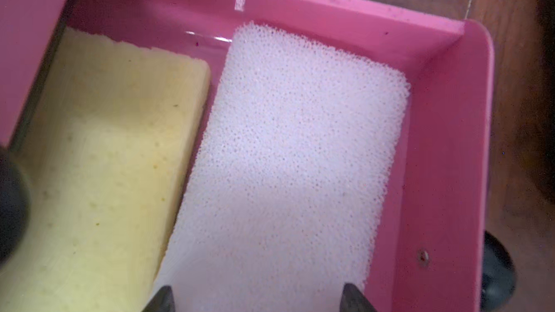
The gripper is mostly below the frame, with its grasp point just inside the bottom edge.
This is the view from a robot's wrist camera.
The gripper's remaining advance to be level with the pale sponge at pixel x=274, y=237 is 2 cm.
